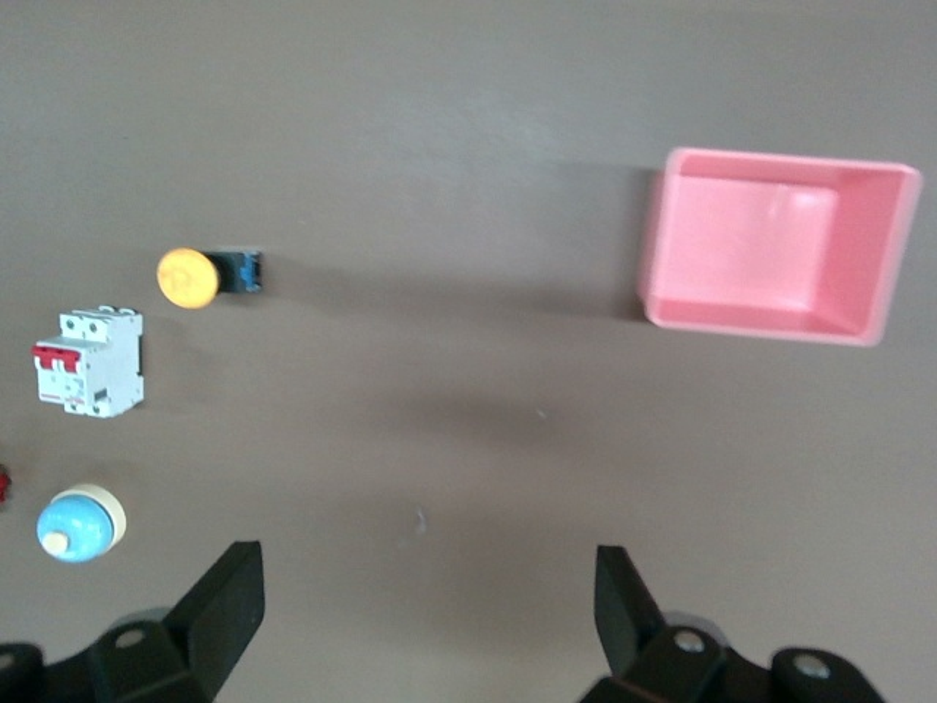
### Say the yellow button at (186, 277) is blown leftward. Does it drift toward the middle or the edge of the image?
the edge

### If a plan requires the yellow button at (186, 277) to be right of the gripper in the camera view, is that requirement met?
no

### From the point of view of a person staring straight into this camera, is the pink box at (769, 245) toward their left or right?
left

